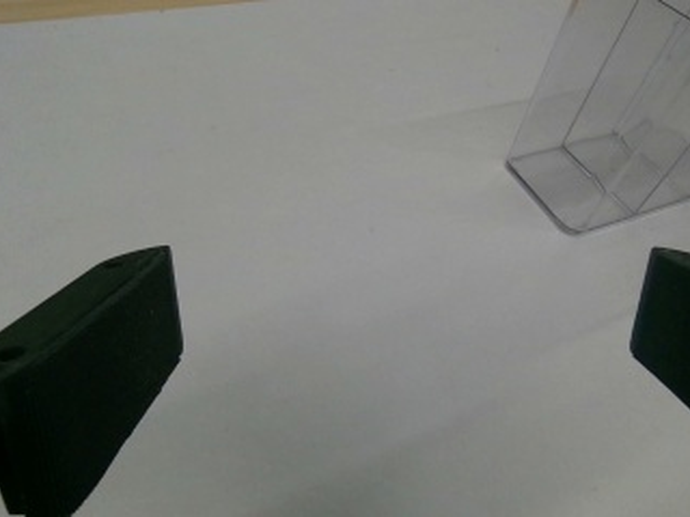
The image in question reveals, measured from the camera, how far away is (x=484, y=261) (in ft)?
0.68

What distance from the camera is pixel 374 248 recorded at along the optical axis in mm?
207

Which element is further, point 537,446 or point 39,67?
point 39,67

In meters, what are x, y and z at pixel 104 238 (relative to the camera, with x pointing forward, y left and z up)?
(0.199, 0.099, 0.008)

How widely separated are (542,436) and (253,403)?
0.10m

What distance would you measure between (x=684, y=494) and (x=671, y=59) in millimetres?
151

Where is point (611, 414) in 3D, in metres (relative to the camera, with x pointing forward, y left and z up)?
(0.167, -0.099, -0.058)

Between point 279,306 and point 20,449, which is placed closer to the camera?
point 20,449

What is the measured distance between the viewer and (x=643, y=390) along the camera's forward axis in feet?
0.57

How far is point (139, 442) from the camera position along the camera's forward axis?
0.15 m

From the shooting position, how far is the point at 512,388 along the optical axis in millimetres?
171

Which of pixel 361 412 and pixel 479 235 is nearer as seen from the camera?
pixel 361 412

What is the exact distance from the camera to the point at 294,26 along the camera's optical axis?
32.1 centimetres

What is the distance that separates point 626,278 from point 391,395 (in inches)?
4.98

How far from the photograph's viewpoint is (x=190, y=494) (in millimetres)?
142

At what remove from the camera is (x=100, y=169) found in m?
0.22

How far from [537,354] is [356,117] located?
0.16 metres
